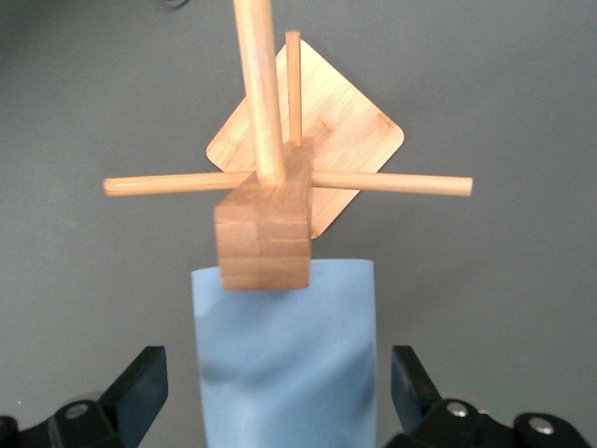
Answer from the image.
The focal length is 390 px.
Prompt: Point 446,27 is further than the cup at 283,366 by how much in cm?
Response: about 26.1 cm

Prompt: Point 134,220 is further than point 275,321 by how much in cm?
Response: about 32.9 cm

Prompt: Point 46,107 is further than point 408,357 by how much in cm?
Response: about 29.1 cm

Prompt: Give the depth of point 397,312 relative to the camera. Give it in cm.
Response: about 48.5 cm

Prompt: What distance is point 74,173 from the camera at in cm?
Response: about 44.7 cm

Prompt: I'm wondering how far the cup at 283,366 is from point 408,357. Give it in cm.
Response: about 4.5 cm

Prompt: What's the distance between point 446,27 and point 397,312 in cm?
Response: about 32.9 cm

